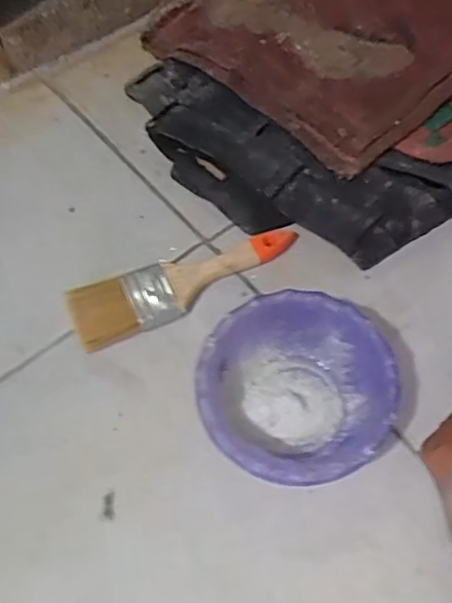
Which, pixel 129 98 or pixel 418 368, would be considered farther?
pixel 129 98

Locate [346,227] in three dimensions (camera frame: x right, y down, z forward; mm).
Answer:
(96, -59, 485)

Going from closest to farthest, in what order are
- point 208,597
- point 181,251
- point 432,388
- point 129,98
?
point 208,597
point 432,388
point 181,251
point 129,98

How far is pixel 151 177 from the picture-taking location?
0.557 m

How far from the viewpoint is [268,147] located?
52.8 centimetres

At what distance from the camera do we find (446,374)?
0.447 metres

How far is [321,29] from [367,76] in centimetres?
7.3

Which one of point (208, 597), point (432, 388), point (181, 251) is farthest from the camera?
point (181, 251)

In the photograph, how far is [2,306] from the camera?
0.499m

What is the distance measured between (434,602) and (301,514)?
0.318ft

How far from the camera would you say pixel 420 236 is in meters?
0.511

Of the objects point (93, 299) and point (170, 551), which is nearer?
point (170, 551)

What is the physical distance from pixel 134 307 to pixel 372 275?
191 millimetres

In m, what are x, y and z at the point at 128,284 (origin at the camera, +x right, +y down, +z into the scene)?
(-0.075, -0.014, 0.493)

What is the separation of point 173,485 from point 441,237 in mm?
294

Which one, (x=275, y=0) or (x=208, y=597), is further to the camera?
(x=275, y=0)

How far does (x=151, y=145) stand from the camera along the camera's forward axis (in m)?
0.567

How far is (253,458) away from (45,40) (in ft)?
1.505

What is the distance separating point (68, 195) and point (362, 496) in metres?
0.343

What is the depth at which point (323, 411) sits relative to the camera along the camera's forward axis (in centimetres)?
44.0

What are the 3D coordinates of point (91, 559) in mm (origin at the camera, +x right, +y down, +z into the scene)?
(-84, 164, 407)

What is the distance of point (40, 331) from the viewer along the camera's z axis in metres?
0.487

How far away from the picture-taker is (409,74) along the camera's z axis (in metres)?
0.565
